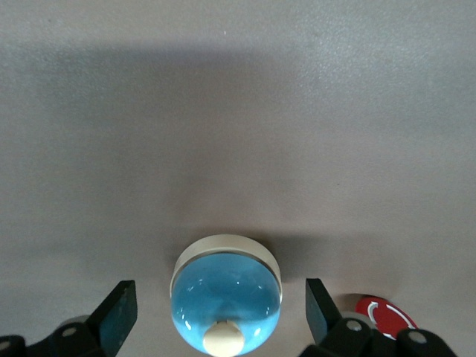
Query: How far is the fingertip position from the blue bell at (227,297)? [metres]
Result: 0.030
